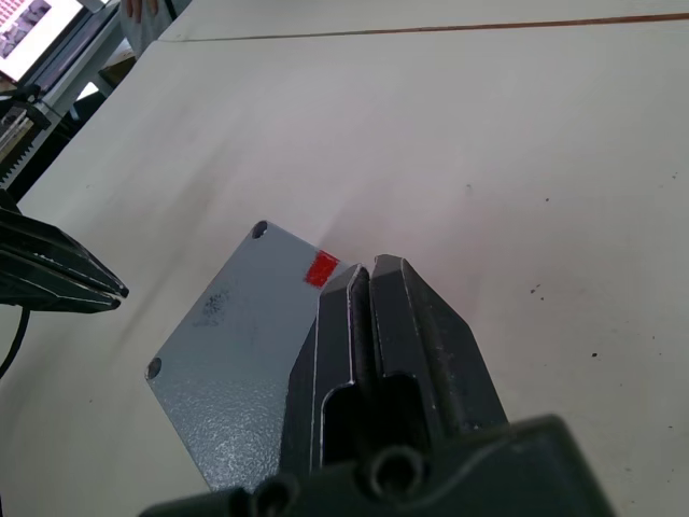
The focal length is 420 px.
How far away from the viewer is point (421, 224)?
17.2cm

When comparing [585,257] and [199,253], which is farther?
[199,253]

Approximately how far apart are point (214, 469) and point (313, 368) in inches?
2.24

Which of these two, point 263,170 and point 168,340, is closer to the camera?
point 168,340

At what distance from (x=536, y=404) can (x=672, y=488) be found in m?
0.03

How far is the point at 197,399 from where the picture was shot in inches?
4.53

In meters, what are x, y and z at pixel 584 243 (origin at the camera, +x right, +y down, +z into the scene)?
(0.082, -0.004, 0.142)

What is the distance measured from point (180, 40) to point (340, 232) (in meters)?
0.37

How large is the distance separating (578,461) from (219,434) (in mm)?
86

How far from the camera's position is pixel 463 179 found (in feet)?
0.59

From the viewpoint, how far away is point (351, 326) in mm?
72

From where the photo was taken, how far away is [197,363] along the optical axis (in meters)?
0.12

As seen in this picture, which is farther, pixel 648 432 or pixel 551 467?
pixel 648 432

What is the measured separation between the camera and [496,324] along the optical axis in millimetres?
136

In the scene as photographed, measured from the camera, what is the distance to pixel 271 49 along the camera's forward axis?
0.34 m

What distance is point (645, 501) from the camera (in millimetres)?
100

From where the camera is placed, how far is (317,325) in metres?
0.08

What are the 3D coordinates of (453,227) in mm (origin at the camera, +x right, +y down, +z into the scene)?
(43, -11, 165)

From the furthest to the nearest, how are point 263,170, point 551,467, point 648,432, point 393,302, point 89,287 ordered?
1. point 263,170
2. point 89,287
3. point 648,432
4. point 393,302
5. point 551,467

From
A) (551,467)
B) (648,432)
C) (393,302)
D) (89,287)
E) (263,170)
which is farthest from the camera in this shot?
(263,170)

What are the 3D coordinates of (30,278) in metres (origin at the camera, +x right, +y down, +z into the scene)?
(-0.115, 0.009, 0.152)

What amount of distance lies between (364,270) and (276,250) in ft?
0.12
